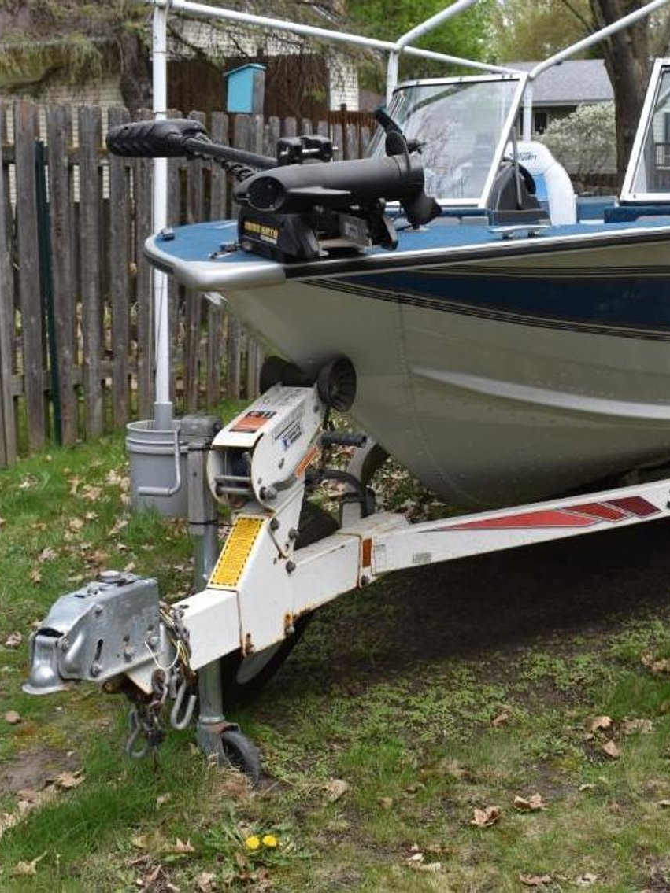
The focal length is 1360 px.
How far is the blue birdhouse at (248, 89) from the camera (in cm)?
937.5
